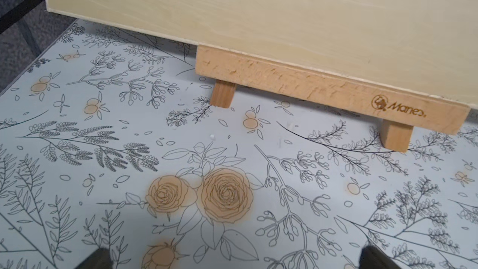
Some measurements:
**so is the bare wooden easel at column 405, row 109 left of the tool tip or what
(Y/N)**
N.

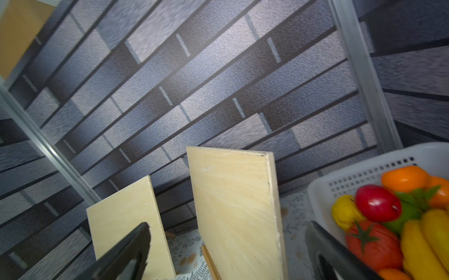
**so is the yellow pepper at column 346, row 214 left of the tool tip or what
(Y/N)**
N.

